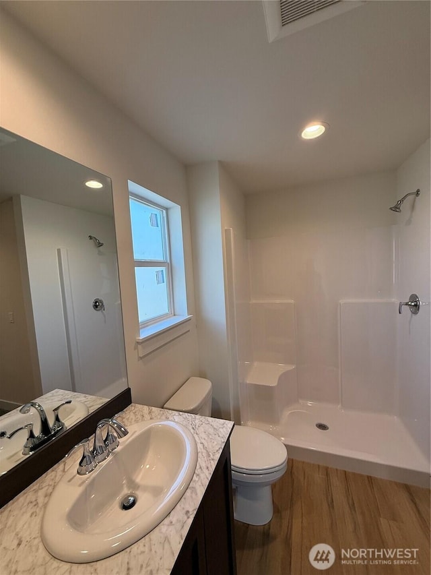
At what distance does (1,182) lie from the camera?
2.48 ft

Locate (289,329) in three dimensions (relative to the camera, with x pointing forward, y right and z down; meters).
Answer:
(2.50, 0.78, 0.45)

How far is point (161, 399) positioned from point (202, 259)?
1018 millimetres

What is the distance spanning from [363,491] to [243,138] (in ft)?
8.04

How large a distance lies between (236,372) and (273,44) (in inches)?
76.8

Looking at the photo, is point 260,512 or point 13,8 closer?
point 13,8

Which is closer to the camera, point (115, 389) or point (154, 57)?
point (154, 57)

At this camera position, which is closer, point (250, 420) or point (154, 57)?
point (154, 57)

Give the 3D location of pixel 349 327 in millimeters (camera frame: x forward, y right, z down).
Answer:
(2311, 1308, 387)

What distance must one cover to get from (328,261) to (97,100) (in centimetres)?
218

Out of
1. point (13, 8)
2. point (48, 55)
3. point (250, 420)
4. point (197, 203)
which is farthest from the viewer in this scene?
point (250, 420)

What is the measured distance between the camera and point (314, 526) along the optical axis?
140 centimetres

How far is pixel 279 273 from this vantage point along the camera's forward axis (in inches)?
99.4

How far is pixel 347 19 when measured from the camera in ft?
2.60

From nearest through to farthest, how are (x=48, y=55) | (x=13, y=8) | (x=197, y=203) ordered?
(x=13, y=8) < (x=48, y=55) < (x=197, y=203)

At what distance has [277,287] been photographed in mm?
2545

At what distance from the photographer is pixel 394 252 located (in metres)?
2.15

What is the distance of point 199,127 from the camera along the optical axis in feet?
4.40

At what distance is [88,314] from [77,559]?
76cm

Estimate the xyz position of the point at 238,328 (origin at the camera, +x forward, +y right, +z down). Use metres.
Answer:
(2.06, 0.20, 0.36)

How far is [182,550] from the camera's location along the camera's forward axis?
1.91 ft

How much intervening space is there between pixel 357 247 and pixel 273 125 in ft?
4.85

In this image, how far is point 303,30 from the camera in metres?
0.82
